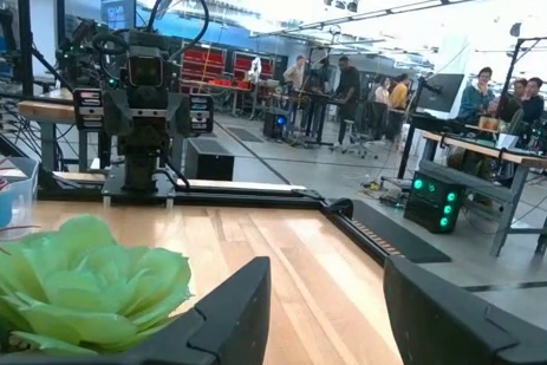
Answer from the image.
What move in the plane normal to the approach direction makes the tool tip face the plant at <83, 293> head-on, in cm?
Left 9.4 cm; down 2.7 cm
How much approach distance remains between the fingertips and the plant at <83, 293>, in cm?
3.4 cm
